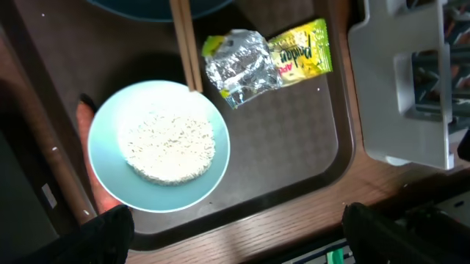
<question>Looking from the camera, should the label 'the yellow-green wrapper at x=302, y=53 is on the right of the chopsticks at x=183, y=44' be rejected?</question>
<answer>no</answer>
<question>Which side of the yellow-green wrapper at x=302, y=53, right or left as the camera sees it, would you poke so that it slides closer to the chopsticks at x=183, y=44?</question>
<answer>right</answer>
